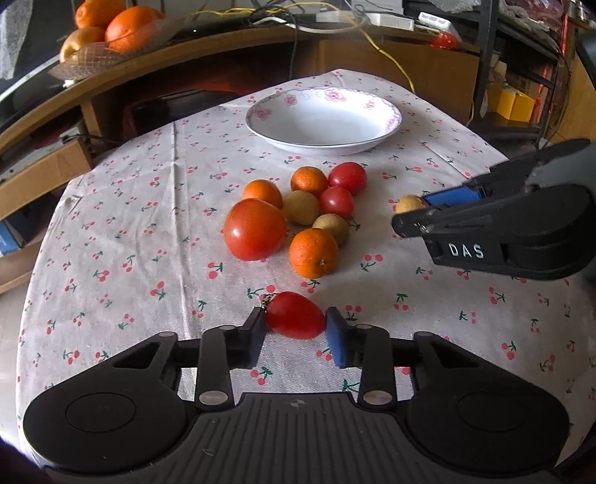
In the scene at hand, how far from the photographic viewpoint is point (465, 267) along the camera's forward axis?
10.7 centimetres

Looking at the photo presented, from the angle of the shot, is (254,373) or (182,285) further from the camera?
(182,285)

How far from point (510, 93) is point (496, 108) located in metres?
0.099

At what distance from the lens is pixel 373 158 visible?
28.3cm

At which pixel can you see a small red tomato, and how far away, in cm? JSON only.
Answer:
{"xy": [295, 314], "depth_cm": 14.2}

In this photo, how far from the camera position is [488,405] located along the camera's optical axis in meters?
0.049

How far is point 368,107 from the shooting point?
0.328m

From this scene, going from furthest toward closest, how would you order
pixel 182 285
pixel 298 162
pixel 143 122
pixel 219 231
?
pixel 143 122, pixel 298 162, pixel 219 231, pixel 182 285

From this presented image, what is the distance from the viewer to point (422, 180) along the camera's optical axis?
0.252m

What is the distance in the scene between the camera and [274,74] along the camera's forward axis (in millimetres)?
486

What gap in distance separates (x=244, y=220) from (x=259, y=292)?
0.049 meters

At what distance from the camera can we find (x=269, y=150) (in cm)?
30.4

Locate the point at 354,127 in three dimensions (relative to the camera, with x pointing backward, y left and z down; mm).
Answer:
(-318, -71, -154)

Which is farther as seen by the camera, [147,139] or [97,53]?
[147,139]

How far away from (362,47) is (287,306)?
1.615 ft

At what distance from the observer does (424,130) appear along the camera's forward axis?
0.323m

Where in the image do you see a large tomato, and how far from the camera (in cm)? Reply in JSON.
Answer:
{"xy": [254, 229], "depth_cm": 17.8}

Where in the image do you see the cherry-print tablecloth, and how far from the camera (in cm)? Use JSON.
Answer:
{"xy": [122, 208], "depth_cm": 25.4}

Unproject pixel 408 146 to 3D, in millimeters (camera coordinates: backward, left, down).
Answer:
(-296, -132, -124)

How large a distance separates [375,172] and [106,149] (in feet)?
1.359
